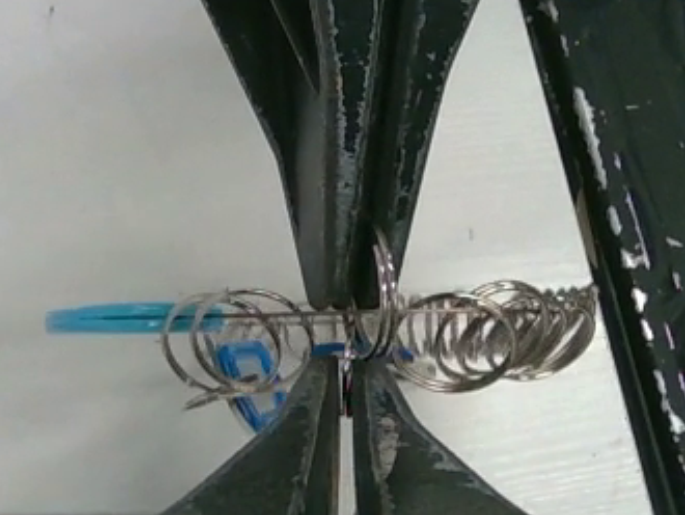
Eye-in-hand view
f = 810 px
Q: Can you tell how far pixel (561,92) is from the camera, in inches? No need to be exact. Number only.
A: 14
Q: Pixel (428,327) is how far from pixel (561,92), in inches? No need to be exact. Number only.
A: 9
Q: Find the distance between pixel (198,237) and the camera. Use inches. No need to be exact. Number only.
A: 13
Q: Figure out whether pixel (279,200) or pixel (428,327) is nearer the camera.
A: pixel (428,327)
Q: What's the range from the camera to pixel (661,148), in inches? No need to be exact. Number only.
A: 13
Q: How much distance separates the camera from pixel (52,32), in inches? No need to be exact. Number only.
A: 14
Q: What's the depth to pixel (69,109), in inches? No need to be exact. Number only.
A: 13
